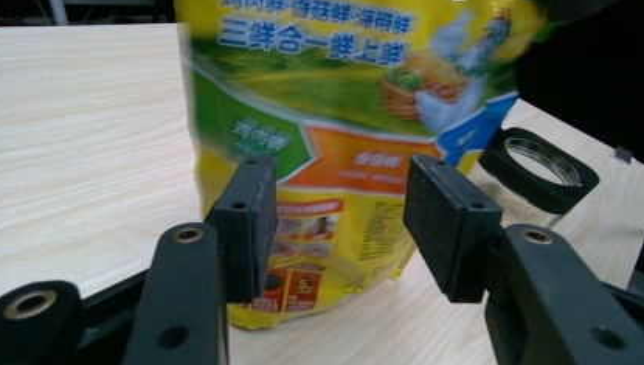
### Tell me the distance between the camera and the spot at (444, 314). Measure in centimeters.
Maybe 22.8 cm.

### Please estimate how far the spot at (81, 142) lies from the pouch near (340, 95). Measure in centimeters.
Looks like 25.2 cm.

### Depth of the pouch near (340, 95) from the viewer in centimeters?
Roughly 11.9 cm from the viewpoint.

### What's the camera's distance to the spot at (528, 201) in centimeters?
Around 23.2 cm.

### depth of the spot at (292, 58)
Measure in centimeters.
Roughly 10.7 cm.

